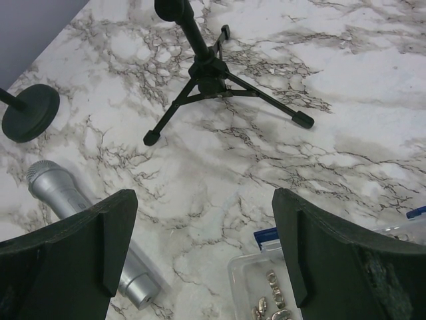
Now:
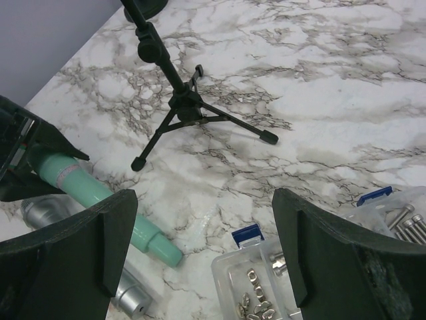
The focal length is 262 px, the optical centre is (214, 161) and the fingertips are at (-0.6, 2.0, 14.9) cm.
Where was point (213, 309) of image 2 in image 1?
[225, 308]
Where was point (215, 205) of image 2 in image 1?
[234, 192]
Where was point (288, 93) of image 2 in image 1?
[330, 66]
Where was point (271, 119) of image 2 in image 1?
[306, 98]
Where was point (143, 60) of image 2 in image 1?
[160, 17]
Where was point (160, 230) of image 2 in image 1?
[172, 215]
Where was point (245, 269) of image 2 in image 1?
[264, 270]
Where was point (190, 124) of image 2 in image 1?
[211, 96]
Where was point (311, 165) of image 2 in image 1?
[351, 157]
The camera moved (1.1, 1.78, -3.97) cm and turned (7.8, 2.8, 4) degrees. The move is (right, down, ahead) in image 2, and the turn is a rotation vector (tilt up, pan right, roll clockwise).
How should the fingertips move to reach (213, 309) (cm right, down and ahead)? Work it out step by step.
Match in image 1: (225, 308)
Lens distortion: small
Without the rotation = (225, 308) rotated by (-7.8, -2.8, -4) degrees = (225, 358)
Shift in y = 358 - 309 = 49 px
Pixels from centre = 358 - 161 = 197 px
Depth = (focal length * move down - pixels from centre * move ahead) / shift = (262 * 1.78 - 197 * (-3.97)) / 49 = (466.36 - (-782.09)) / 49 = 1248.45 / 49 = 25.5 cm
Right of the camera = (x - centre x) * depth / focal length = (213 - 214) * 25.5 / 262 = -0.1 cm
Down from the camera = (y - centre y) * depth / focal length = (309 - 161) * 25.5 / 262 = 14.4 cm
From the fingertips = (right, down, depth) - fingertips = (-0.1, 14.4, 25.5) - (-0.6, 2.0, 14.9) = (0.5, 12.4, 10.6) cm
Between the fingers? no
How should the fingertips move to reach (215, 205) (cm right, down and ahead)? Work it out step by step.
Match in image 1: (234, 192)
Lens distortion: small
Without the rotation = (234, 192) rotated by (-7.8, -2.8, -4) degrees = (225, 228)
Shift in y = 228 - 205 = 23 px
Pixels from centre = 228 - 161 = 67 px
Depth = (focal length * move down - pixels from centre * move ahead) / shift = (262 * 1.78 - 67 * (-3.97)) / 23 = (466.36 - (-265.99)) / 23 = 732.35 / 23 = 31.8 cm
Right of the camera = (x - centre x) * depth / focal length = (215 - 214) * 31.8 / 262 = 0.1 cm
Down from the camera = (y - centre y) * depth / focal length = (205 - 161) * 31.8 / 262 = 5.3 cm
From the fingertips = (right, down, depth) - fingertips = (0.1, 5.3, 31.8) - (-0.6, 2.0, 14.9) = (0.7, 3.3, 16.9) cm
Between the fingers? no
